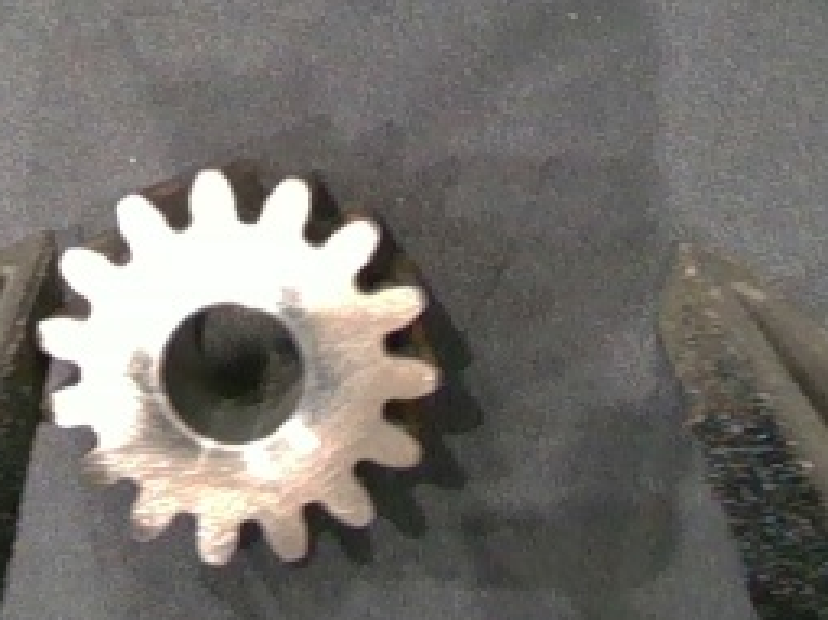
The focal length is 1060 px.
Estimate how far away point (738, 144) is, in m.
0.127
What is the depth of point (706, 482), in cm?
13.4
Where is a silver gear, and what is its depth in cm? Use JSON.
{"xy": [228, 261], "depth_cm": 10.3}
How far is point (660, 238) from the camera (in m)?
0.129
